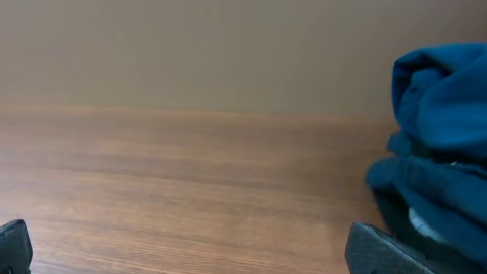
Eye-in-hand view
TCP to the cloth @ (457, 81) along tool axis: 19.3 cm
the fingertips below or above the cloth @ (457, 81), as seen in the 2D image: below
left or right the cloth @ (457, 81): right
